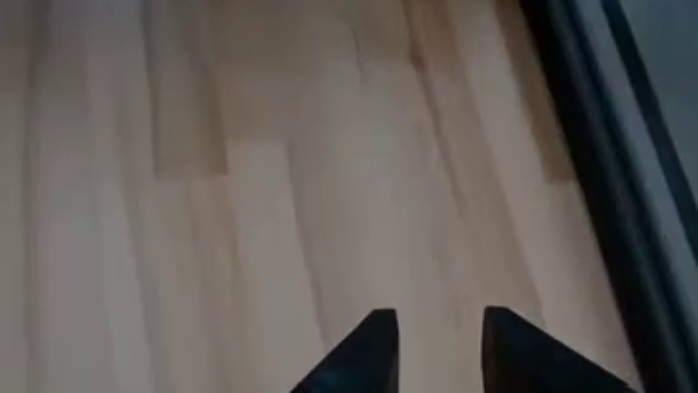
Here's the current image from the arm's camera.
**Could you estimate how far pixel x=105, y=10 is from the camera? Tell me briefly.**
Along the camera's viewing axis, pixel x=105, y=10 is 0.246 m out.

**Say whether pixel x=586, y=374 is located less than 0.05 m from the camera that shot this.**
no

